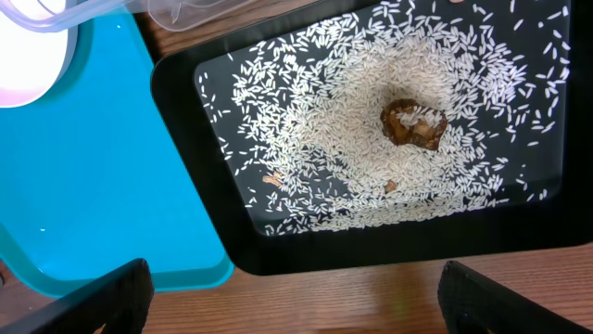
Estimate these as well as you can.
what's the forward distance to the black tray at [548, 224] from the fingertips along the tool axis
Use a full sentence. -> Projected onto the approach axis, the distance from the fingertips to the black tray at [548, 224] comes to 4.3 in.
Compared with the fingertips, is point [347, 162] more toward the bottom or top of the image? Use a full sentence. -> Point [347, 162] is nearer the top of the image than the fingertips.
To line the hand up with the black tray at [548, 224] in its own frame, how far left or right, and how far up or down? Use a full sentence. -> In the gripper's own frame, pointing the fingers straight at the black tray at [548, 224] calls for a shift of 7.3 in to the right and 2.3 in down.
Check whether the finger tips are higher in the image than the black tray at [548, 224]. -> No.
